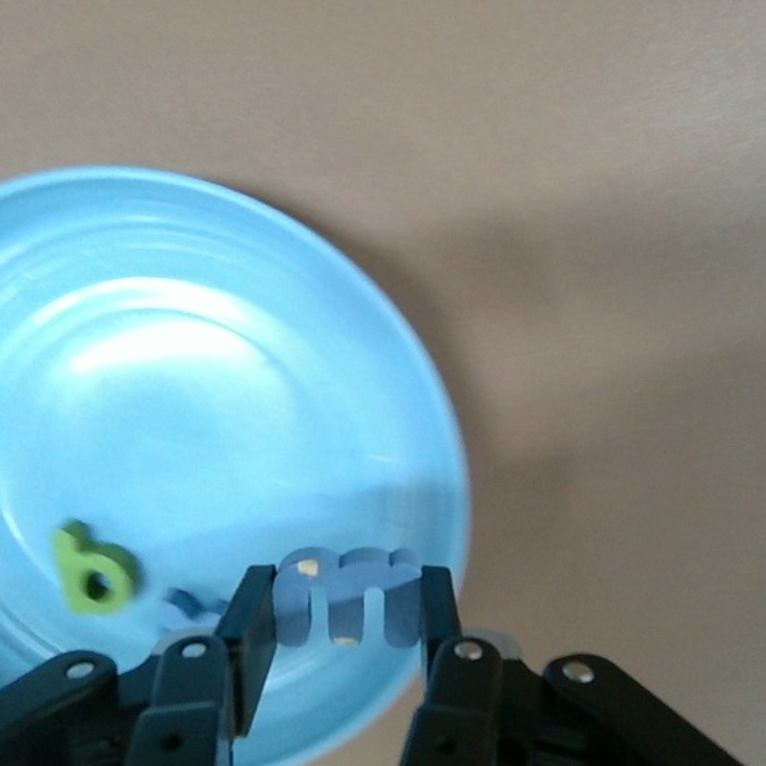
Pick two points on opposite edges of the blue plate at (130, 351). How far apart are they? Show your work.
Actual size ≈ 13.9 cm
Opposite edges: (69, 170), (182, 589)
Size in pixels = √((182 − 69)² + (589 − 170)²) = 434 px
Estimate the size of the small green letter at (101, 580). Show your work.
Actual size ≈ 3.0 cm
Opposite edges: (89, 528), (109, 613)
Size in pixels = √((109 − 89)² + (613 − 528)²) = 87 px
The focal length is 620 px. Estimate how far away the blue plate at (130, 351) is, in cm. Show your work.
Depth = focal length × actual size / size in pixels = 620 × 13.9 / 434 = 19.9 cm
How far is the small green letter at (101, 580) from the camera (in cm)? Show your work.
Depth = focal length × actual size / size in pixels = 620 × 3.0 / 87 = 21.4 cm
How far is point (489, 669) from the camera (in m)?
0.11
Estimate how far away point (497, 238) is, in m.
0.19
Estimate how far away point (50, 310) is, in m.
0.20
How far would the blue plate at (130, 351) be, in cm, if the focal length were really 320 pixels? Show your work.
Depth = focal length × actual size / size in pixels = 320 × 13.9 / 434 = 10.2 cm
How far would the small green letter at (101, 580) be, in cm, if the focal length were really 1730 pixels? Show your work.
Depth = focal length × actual size / size in pixels = 1730 × 3.0 / 87 = 59.7 cm
